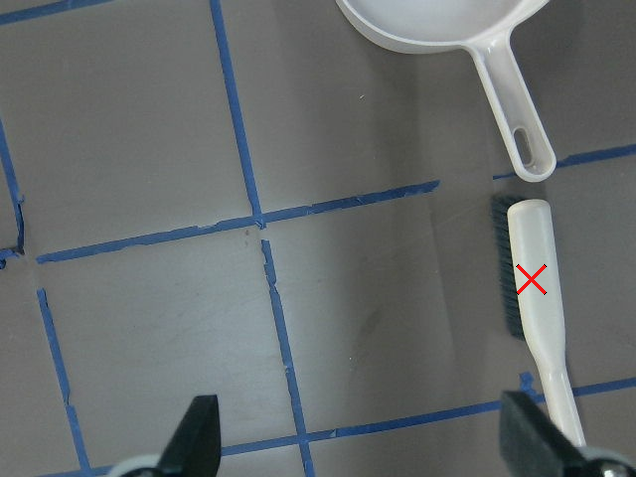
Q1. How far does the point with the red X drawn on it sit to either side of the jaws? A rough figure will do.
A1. right by 173 mm

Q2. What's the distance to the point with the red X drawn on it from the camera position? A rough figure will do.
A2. 410 mm

